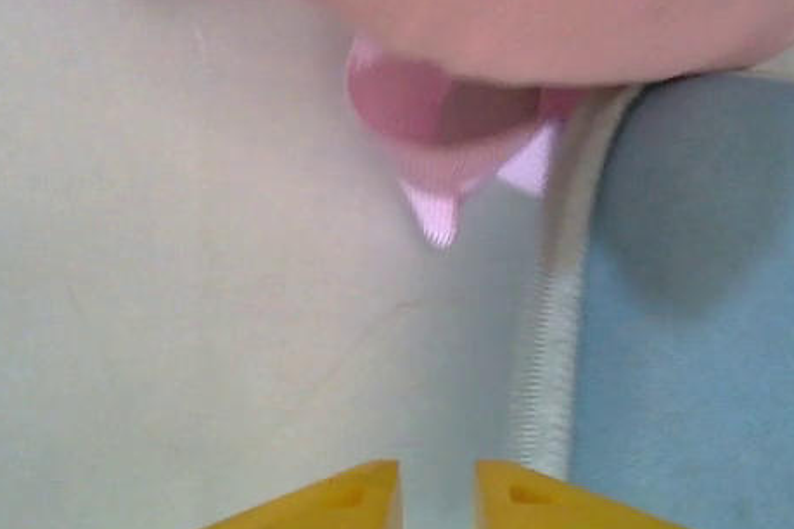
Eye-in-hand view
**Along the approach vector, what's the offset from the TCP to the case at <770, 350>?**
Measured along the approach axis, the fingertips are short of the case at <770, 350> by 1.2 inches.

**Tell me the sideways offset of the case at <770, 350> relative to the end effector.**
The sideways correction needed to align the end effector with the case at <770, 350> is 2.3 inches right.

